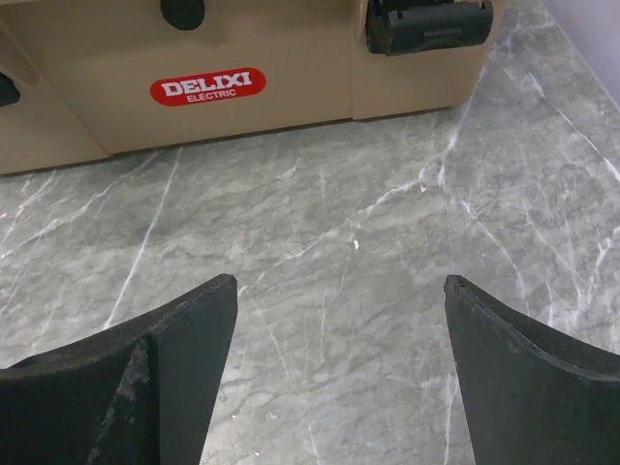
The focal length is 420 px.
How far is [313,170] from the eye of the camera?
343 millimetres

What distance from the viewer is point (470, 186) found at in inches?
12.68

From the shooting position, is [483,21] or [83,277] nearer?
[483,21]

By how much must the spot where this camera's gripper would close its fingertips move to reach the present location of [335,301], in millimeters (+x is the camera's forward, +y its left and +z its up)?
(138, -8, -29)

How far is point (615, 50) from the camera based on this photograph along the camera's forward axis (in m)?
0.37

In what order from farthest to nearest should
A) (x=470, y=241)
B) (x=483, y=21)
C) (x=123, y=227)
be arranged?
(x=123, y=227)
(x=470, y=241)
(x=483, y=21)

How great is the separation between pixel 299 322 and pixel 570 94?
317mm

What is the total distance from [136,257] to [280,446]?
0.17 m

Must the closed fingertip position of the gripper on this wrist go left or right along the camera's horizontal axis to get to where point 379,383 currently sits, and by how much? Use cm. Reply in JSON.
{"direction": "right", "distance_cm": 3.3}

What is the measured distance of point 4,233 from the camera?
1.110 ft

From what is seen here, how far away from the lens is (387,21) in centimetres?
19.5

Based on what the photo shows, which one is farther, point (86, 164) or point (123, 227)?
point (86, 164)

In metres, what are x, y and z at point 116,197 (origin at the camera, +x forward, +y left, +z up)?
(0.346, 0.151, 0.028)

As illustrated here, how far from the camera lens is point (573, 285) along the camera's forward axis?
0.28 m

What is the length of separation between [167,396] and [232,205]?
241 millimetres

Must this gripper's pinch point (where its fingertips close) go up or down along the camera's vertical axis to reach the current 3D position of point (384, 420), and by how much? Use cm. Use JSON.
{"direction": "down", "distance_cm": 9.5}

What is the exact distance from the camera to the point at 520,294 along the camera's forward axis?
27.6cm

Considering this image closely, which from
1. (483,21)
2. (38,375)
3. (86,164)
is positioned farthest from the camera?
(86,164)

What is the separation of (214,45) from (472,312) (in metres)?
0.24

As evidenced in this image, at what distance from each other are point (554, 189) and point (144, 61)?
0.31m

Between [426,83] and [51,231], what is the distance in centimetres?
30.7

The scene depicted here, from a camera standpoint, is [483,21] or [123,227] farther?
[123,227]

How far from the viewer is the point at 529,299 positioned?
0.897 feet

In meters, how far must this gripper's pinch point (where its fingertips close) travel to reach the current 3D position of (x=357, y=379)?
0.14

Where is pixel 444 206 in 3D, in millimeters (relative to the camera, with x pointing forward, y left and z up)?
(315, -104, 20)

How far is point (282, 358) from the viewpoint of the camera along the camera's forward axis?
0.892 ft

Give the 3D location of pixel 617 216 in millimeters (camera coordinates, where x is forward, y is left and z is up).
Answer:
(297, -236, 12)
